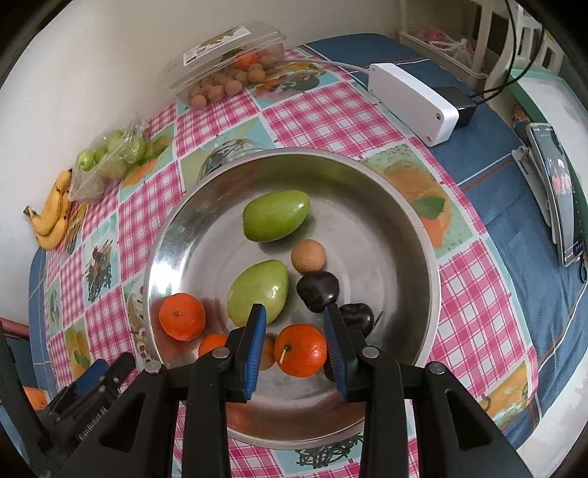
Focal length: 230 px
When the spot at (217, 212) and the spot at (289, 306) are compared by camera distance, the farther is the spot at (217, 212).
Comparing how far the spot at (175, 186) and the spot at (447, 310) are from the camera, the nearer is the spot at (447, 310).
Between the spot at (301, 243) and the spot at (307, 361), the nearer to the camera turns out to be the spot at (307, 361).
The range from the camera to the spot at (106, 171) is 241 mm.
The vector from the spot at (307, 361) to the spot at (106, 171) has a length of 369 mm.
